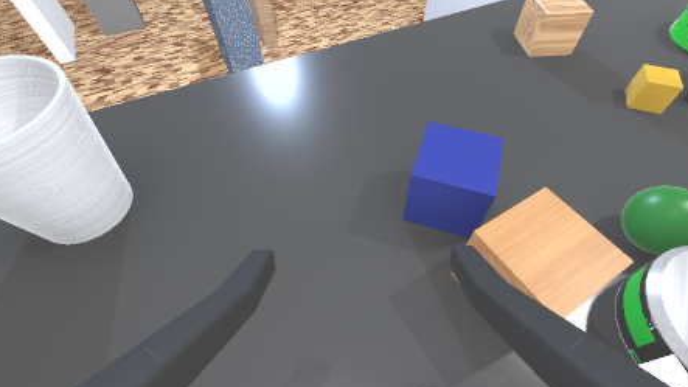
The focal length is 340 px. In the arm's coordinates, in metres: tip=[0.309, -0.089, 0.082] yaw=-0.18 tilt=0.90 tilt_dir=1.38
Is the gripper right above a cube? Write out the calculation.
Cube: at (454, 179)
Spot straight below the gripper: (362, 317)
Error right in the picture: about 0.053 m
Error up in the picture: about 0.062 m
Picture right, in the arm's axes = (cos(yaw), sin(yaw)) = (cos(-0.18), sin(-0.18)) = (0.984, -0.179)
Picture up, in the arm's axes = (-sin(yaw), cos(yaw)) = (0.179, 0.984)
Move = error right * picture right + error up * picture up = 0.053 * (0.984, -0.179) + 0.062 * (0.179, 0.984) = (0.063, 0.052) m
Goal = tip + move = (0.309, -0.089) + (0.063, 0.052) = (0.372, -0.037) m
Distance to move = sqrt(0.063^2 + 0.052^2) = 0.082 m
Lined up (within 0.02 m)? 0.082 >= 0.02, so no
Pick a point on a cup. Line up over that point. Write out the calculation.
Cup: at (17, 171)
Spot straight below the gripper: (362, 317)
Error right in the picture: about -0.164 m
Error up in the picture: about 0.049 m
Picture right, in the arm's axes = (cos(yaw), sin(yaw)) = (cos(-0.18), sin(-0.18)) = (0.984, -0.179)
Picture up, in the arm's axes = (-sin(yaw), cos(yaw)) = (0.179, 0.984)
Move = error right * picture right + error up * picture up = -0.164 * (0.984, -0.179) + 0.049 * (0.179, 0.984) = (-0.153, 0.078) m
Goal = tip + move = (0.309, -0.089) + (-0.153, 0.078) = (0.156, -0.011) m
Distance to move = sqrt((-0.153)^2 + 0.078^2) = 0.172 m
Lined up before the move (within 0.02 m)? 0.172 >= 0.02, so no
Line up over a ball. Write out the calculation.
Ball: at (667, 219)
Spot straight below the gripper: (362, 317)
Error right in the picture: about 0.173 m
Error up in the picture: about 0.042 m
Picture right, in the arm's axes = (cos(yaw), sin(yaw)) = (cos(-0.18), sin(-0.18)) = (0.984, -0.179)
Picture up, in the arm's axes = (-sin(yaw), cos(yaw)) = (0.179, 0.984)
Move = error right * picture right + error up * picture up = 0.173 * (0.984, -0.179) + 0.042 * (0.179, 0.984) = (0.178, 0.010) m
Goal = tip + move = (0.309, -0.089) + (0.178, 0.010) = (0.487, -0.079) m
Distance to move = sqrt(0.178^2 + 0.010^2) = 0.178 m
Lined up before the move (within 0.02 m)? 0.178 >= 0.02, so no
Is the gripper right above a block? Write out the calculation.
Block: at (552, 22)
Spot straight below the gripper: (362, 317)
Error right in the picture: about 0.180 m
Error up in the picture: about 0.259 m
Picture right, in the arm's axes = (cos(yaw), sin(yaw)) = (cos(-0.18), sin(-0.18)) = (0.984, -0.179)
Picture up, in the arm's axes = (-sin(yaw), cos(yaw)) = (0.179, 0.984)
Move = error right * picture right + error up * picture up = 0.180 * (0.984, -0.179) + 0.259 * (0.179, 0.984) = (0.223, 0.223) m
Goal = tip + move = (0.309, -0.089) + (0.223, 0.223) = (0.532, 0.134) m
Distance to move = sqrt(0.223^2 + 0.223^2) = 0.315 m
Lined up (within 0.02 m)? 0.315 >= 0.02, so no
